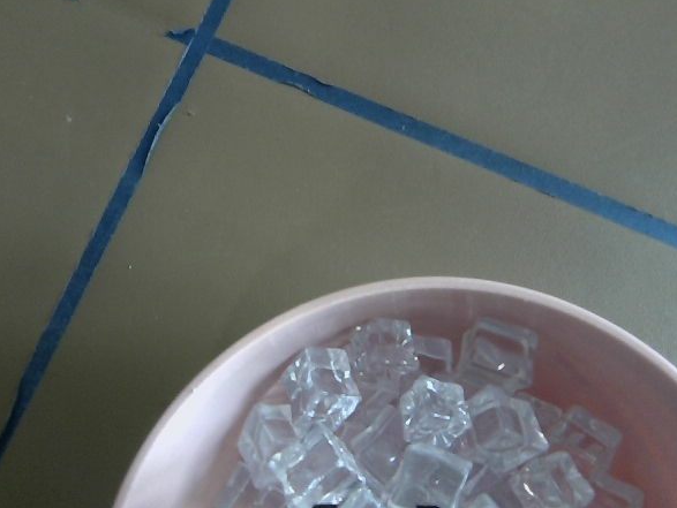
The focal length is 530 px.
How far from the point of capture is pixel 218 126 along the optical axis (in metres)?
0.272

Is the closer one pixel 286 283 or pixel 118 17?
pixel 286 283

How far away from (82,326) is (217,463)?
0.108 meters

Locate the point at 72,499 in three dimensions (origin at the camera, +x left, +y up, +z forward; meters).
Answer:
(0.129, -0.119, 0.256)

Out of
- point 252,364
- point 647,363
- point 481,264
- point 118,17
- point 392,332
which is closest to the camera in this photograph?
point 647,363

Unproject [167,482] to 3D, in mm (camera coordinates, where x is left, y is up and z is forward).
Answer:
(57, -76, 177)

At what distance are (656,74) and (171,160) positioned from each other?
0.808 feet

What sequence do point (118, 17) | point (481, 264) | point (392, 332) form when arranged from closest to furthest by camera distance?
1. point (392, 332)
2. point (481, 264)
3. point (118, 17)

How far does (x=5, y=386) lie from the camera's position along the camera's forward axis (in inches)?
10.39

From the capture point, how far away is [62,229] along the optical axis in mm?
271

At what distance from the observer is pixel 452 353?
0.201 meters

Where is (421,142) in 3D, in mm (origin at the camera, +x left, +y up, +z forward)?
(-41, 56, 266)

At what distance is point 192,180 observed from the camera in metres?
0.270

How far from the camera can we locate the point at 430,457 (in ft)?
0.628

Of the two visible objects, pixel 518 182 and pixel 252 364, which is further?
pixel 518 182

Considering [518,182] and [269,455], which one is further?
[518,182]

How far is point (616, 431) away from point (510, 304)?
0.076 m

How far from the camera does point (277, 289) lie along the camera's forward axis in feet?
0.859

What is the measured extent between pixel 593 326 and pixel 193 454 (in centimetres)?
13.8

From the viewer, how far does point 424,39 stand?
272 mm

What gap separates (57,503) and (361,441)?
164mm

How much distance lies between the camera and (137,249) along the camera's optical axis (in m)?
0.268

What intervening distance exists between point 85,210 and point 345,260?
13.6 cm
